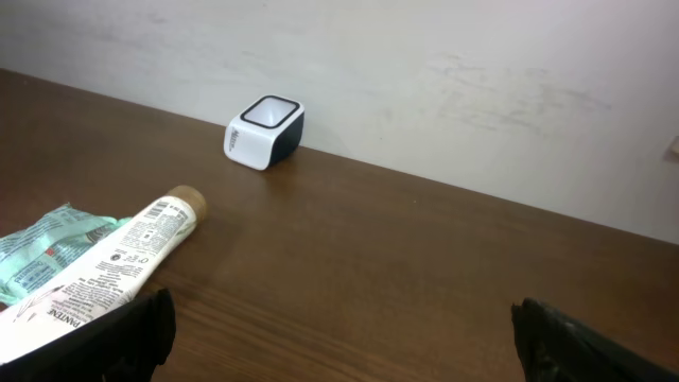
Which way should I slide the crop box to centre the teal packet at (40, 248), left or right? left
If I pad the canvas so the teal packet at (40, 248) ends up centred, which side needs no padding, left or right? right
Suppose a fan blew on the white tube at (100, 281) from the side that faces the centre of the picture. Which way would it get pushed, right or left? left
